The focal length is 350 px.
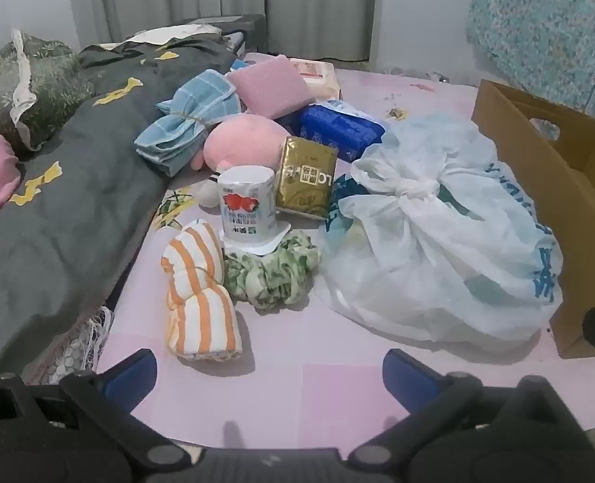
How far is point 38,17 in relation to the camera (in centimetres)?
187.2

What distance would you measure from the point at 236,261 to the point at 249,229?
28 millimetres

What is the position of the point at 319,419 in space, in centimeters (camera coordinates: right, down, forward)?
(1.5, 11.1, 20.1)

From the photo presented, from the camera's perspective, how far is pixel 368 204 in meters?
0.269

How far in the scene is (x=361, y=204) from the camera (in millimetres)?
272

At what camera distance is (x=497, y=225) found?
202 mm

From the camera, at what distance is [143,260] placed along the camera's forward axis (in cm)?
28.1

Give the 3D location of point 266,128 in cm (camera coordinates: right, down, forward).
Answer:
(-2.9, -11.2, 33.6)

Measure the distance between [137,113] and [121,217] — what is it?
181 millimetres

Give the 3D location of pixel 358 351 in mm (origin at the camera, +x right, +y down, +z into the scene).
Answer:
(44, 77, 238)

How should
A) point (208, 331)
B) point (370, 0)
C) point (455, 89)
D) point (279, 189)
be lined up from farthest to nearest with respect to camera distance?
point (370, 0) → point (455, 89) → point (279, 189) → point (208, 331)

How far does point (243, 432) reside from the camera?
0.630 ft

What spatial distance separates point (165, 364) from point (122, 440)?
0.179 metres

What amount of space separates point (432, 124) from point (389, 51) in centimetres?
210.3

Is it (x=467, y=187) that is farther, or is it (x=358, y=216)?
(x=358, y=216)

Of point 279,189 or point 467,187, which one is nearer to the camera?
point 467,187

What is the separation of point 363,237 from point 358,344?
0.079 m

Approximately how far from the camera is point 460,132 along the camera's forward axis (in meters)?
0.283

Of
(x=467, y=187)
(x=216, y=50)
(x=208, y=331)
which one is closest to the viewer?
(x=208, y=331)

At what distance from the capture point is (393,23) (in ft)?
6.062

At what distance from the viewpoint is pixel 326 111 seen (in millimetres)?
420

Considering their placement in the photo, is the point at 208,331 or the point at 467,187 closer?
the point at 208,331
